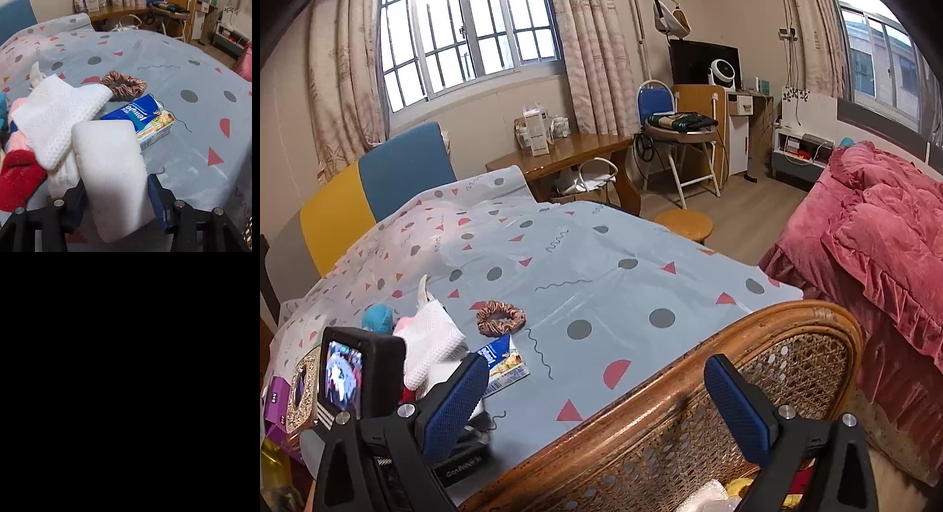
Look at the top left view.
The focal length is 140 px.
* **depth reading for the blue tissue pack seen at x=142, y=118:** 15 centimetres.
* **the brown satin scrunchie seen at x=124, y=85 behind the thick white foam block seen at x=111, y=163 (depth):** 9 centimetres.
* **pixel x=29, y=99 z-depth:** 17 centimetres.
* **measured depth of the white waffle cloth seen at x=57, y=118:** 13 centimetres.
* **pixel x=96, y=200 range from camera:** 9 centimetres.
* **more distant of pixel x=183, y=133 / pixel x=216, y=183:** Pixel x=183, y=133.
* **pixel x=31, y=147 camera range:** 12 centimetres.
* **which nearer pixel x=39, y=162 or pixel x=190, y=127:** Pixel x=39, y=162.
